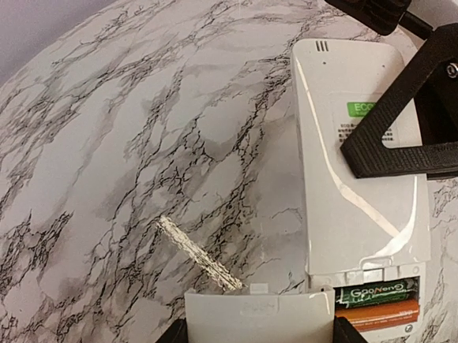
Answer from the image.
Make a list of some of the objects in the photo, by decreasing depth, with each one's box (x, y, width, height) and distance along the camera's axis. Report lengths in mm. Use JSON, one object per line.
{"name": "green battery", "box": [336, 278, 83, 30], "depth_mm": 95}
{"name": "orange battery", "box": [336, 299, 83, 32], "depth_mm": 92}

